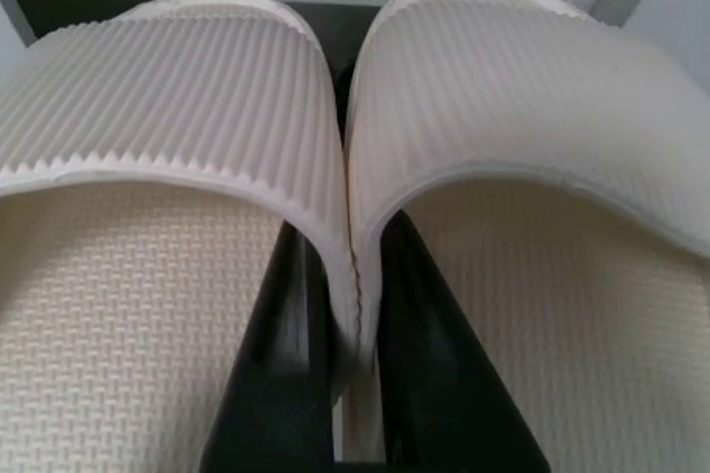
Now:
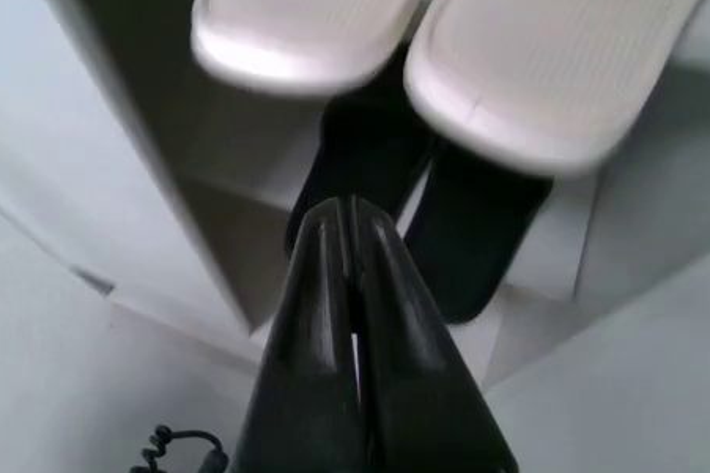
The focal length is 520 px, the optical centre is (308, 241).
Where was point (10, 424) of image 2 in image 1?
out of view
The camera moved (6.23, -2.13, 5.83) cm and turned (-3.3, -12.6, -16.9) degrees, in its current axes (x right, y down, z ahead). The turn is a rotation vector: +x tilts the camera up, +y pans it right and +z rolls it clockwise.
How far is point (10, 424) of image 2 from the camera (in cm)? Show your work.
Same point in image 1: out of view, so can't triangulate
Estimated depth ~ 77.0 cm
